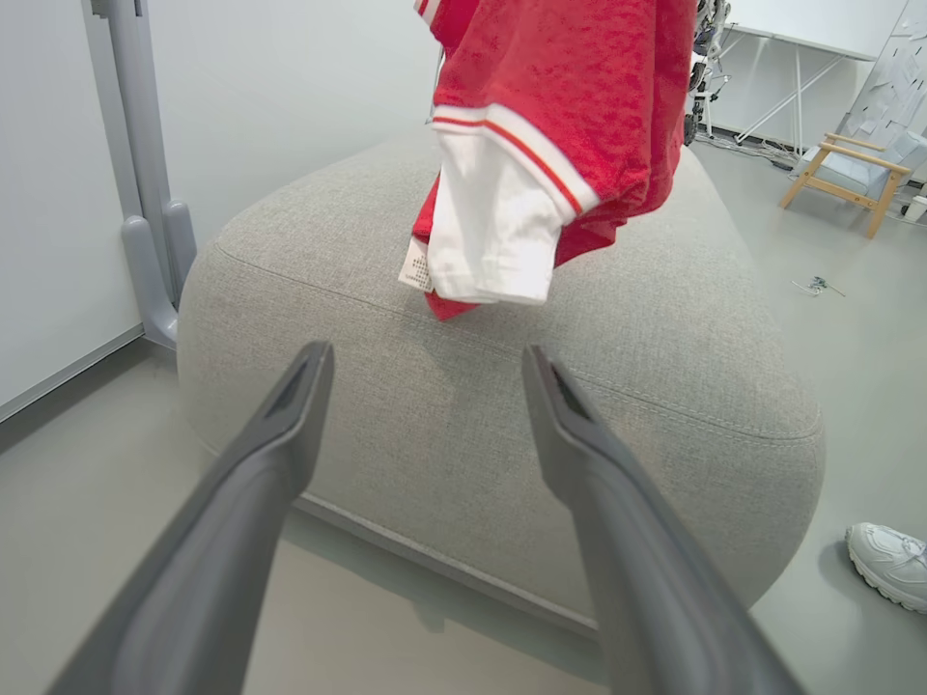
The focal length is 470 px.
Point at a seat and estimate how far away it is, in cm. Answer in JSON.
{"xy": [471, 435], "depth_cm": 34.4}
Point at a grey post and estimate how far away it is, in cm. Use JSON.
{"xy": [148, 222], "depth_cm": 61.7}
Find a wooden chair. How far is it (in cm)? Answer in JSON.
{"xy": [857, 174], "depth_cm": 198.5}
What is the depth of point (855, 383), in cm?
102.0
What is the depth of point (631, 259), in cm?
41.5
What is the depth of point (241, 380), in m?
0.401
